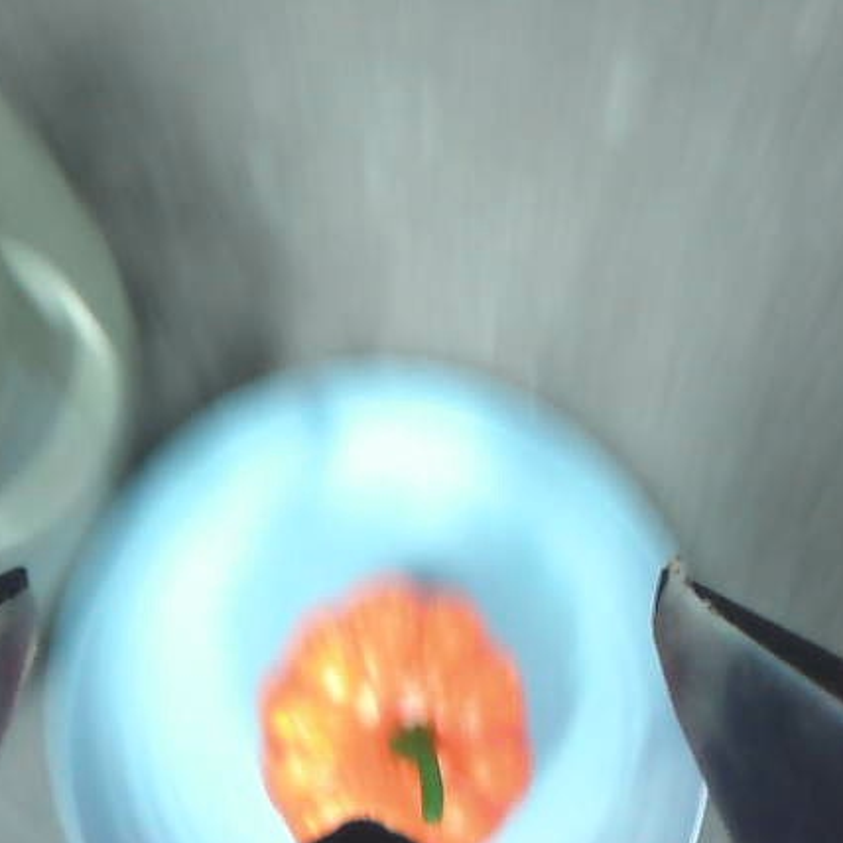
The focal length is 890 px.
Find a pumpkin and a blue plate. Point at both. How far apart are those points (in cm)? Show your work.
Pumpkin: pixel (392, 700), depth ≈ 23.6 cm
Blue plate: pixel (325, 477), depth ≈ 31.2 cm
Difference across the image ≈ 5.8 cm
Depth difference = 31.2 − 23.6 = 7.6 cm
Distance = √(difference across the image² + depth difference²) = √(5.8² + 7.6²) = 9.6 cm
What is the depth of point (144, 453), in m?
0.327
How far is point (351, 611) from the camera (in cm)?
24.9
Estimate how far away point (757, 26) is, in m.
0.365
